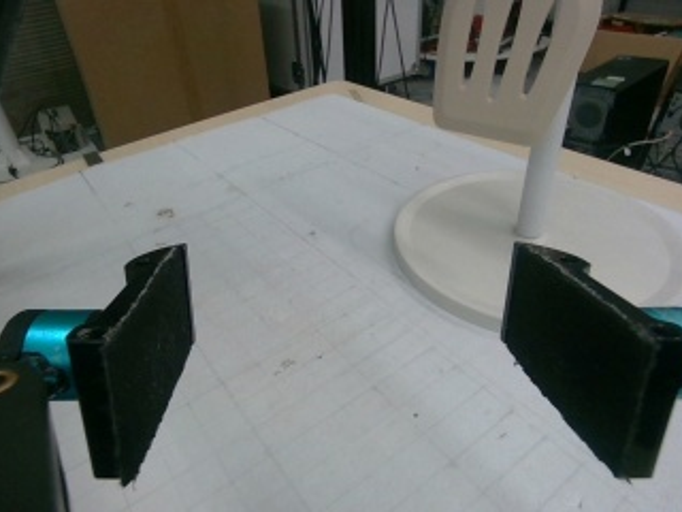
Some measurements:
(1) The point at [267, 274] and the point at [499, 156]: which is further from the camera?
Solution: The point at [499, 156]
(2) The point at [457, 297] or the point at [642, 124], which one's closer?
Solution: The point at [457, 297]
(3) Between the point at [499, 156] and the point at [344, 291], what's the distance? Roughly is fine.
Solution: ~268 millimeters
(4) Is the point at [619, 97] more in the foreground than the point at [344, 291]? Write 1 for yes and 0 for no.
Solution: 0
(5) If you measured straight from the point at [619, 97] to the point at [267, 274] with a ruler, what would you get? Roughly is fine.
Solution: ~1619 millimeters
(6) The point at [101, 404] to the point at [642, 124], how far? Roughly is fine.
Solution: ~2073 millimeters
